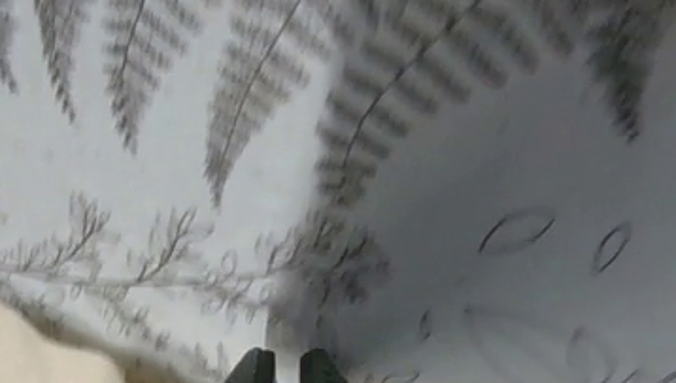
The difference in camera distance, the point at x=112, y=212 minus the point at x=318, y=68, is 2.8 cm.
The point at x=361, y=300 lies at roughly 13.9 cm from the camera.
The camera is separated from the point at x=652, y=44 by 10.5 cm.
The distance between the lens and the point at x=325, y=80 is 12.3 cm.
The image puts the point at x=614, y=257 at a depth of 11.9 cm.
